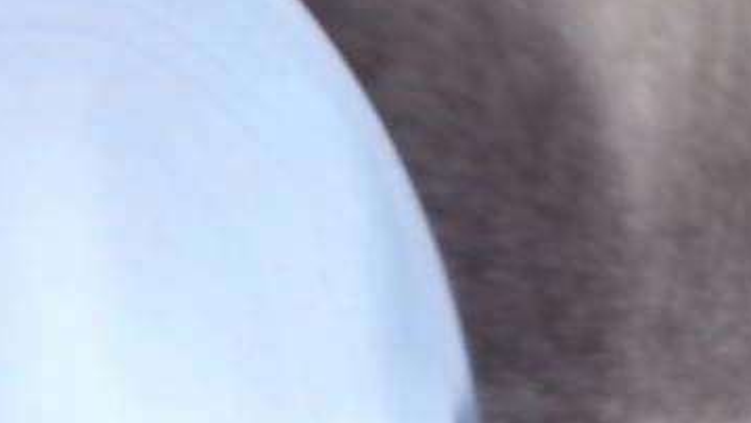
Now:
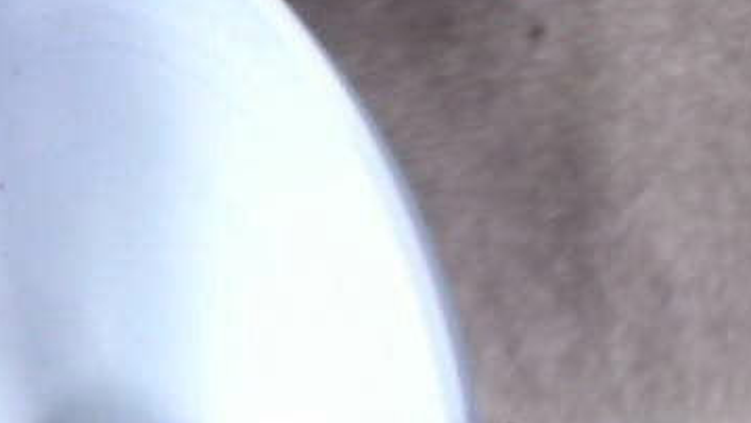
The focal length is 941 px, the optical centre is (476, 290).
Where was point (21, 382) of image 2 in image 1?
out of view
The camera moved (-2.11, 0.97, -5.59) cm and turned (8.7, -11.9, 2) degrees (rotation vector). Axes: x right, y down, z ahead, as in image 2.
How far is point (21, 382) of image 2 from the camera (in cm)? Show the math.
Same point in image 1: out of view, so can't triangulate
Depth ≈ 19.6 cm
